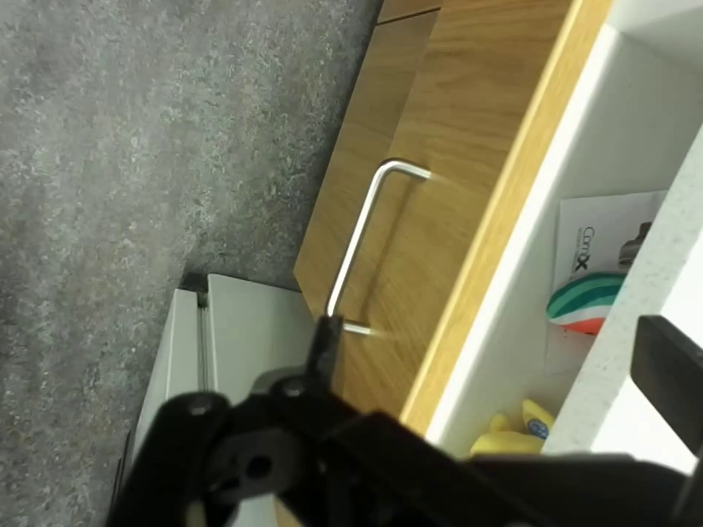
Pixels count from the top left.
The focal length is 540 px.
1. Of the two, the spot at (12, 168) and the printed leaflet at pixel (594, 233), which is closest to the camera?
The printed leaflet at pixel (594, 233)
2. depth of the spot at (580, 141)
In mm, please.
Approximately 380 mm
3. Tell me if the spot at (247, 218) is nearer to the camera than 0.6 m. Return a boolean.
False
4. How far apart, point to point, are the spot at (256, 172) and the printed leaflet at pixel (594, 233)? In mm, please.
Approximately 721 mm
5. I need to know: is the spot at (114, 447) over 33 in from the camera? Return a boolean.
True
